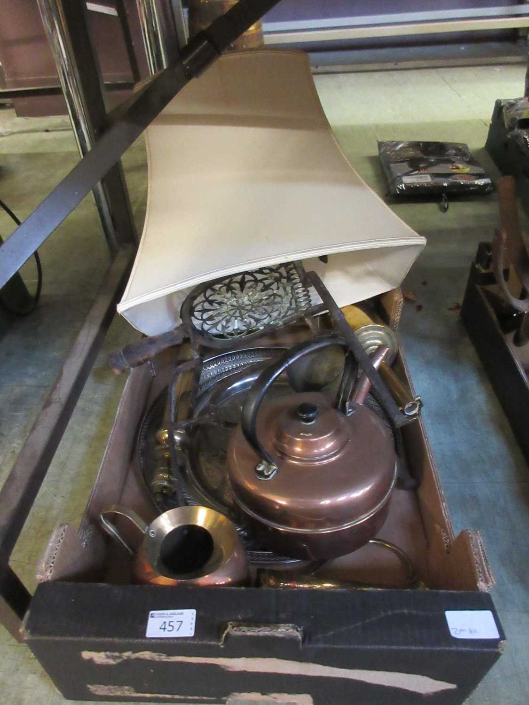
**Question:** Hey, how wide's the wooden handle at [144, 350] in cm? Digits only.
**Answer:** 3.2

**Question:** Longest side of the white auction label at [472, 624] — how long in cm? Digits only.
**Answer:** 5.0

